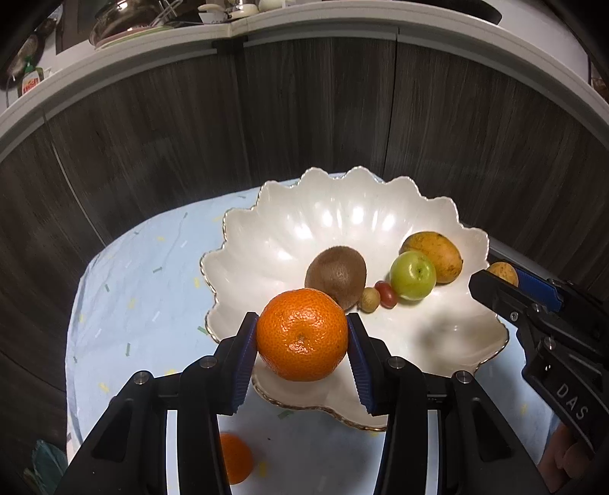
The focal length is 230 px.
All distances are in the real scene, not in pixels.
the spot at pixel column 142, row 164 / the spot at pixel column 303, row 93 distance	36.1 centimetres
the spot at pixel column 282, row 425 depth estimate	15.8 centimetres
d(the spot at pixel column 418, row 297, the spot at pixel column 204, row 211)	32.5 centimetres
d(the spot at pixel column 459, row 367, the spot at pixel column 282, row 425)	15.1 centimetres
